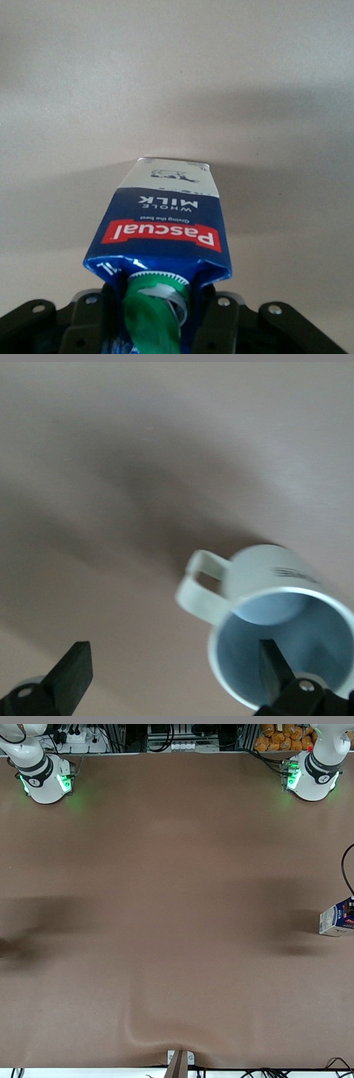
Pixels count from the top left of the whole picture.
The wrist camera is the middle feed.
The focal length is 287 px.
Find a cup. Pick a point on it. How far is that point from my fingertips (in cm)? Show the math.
Where the fingertips would meet: at (176, 644), depth ≈ 16.4 cm
Cup: at (289, 583), depth ≈ 14.9 cm
Ahead = object depth - fingertip depth = 14.9 - 16.4 = -1.5 cm
Right of the fingertips ≈ 6.0 cm
Down from the fingertips ≈ -3.7 cm
Total distance = √(ahead² + right² + down²) = √((-1.5)² + 6.0² + (-3.7)²) = 7.2 cm
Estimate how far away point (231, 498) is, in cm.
22.9
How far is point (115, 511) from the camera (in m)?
0.244
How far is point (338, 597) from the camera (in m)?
0.240
